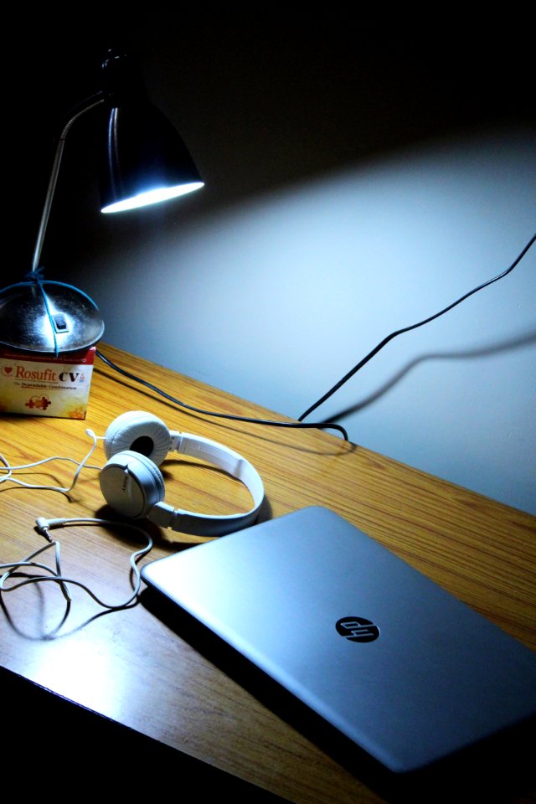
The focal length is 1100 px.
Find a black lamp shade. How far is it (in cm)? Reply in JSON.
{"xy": [138, 145], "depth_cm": 118.1}
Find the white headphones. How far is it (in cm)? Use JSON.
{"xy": [146, 479], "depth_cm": 110.5}
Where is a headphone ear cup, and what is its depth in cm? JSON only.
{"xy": [131, 484], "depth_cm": 110.9}
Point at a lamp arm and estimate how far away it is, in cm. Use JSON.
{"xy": [55, 171], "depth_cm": 128.3}
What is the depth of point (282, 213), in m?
1.448
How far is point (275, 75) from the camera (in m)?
1.410
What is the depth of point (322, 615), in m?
1.011
